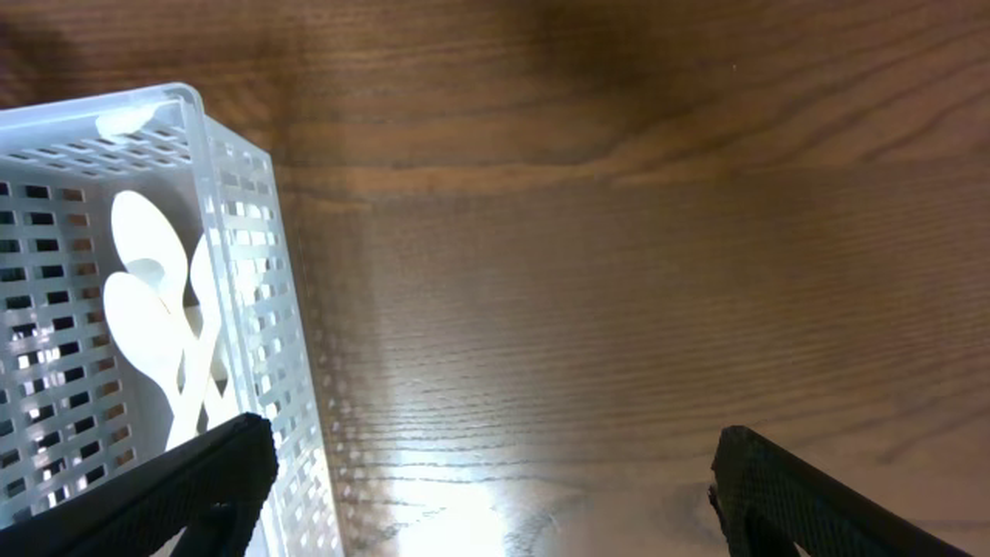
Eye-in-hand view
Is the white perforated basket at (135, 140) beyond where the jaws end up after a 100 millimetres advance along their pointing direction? Yes
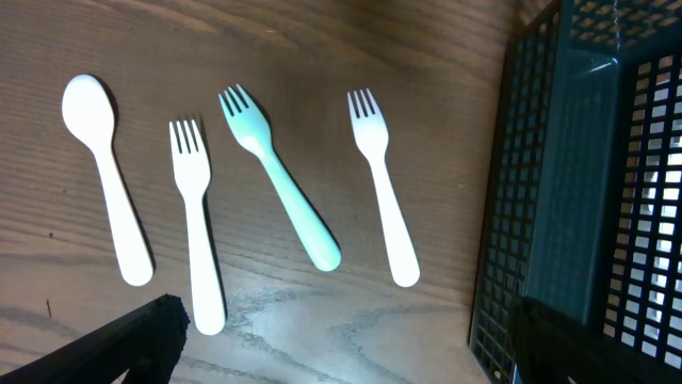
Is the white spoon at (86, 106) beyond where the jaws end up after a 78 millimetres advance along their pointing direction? Yes
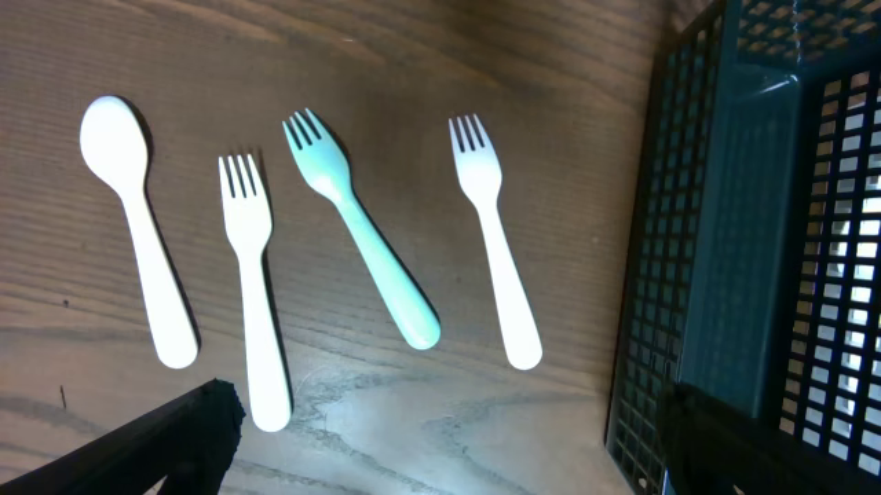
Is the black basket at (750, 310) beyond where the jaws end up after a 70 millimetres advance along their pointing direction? Yes
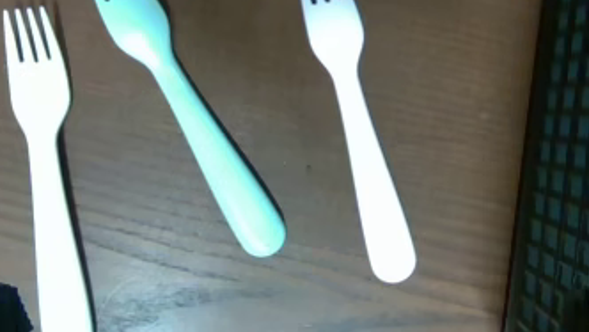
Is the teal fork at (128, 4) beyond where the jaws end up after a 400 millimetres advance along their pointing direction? No
